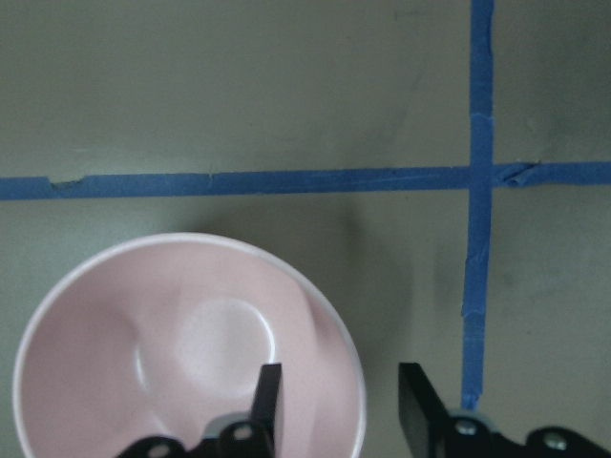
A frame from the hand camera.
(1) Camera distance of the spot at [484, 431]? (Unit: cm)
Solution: 11.0 cm
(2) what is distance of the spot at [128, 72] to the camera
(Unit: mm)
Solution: 187 mm
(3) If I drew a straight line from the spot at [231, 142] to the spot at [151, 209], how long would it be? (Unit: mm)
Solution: 46 mm
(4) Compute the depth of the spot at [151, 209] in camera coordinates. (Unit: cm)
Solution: 19.5 cm
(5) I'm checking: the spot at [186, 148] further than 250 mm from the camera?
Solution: no
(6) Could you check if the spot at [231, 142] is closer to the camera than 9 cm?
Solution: no
